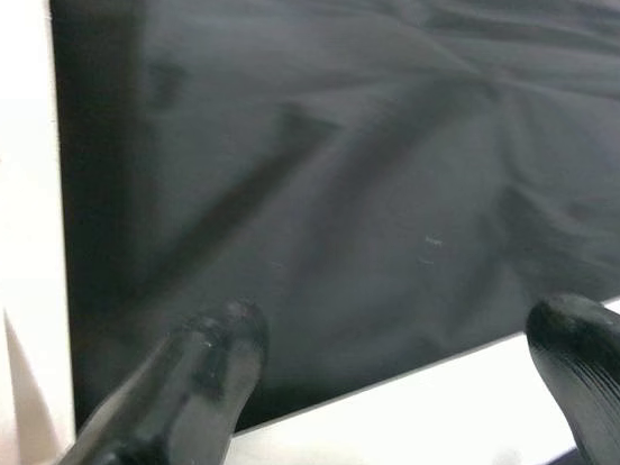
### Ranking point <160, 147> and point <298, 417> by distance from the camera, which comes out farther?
Point <160, 147>

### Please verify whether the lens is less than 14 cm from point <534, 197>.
No

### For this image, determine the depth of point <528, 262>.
17.7 cm

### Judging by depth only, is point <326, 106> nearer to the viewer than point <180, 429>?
No

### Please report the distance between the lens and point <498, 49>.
26.4 cm

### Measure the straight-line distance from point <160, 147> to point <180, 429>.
13.4 cm

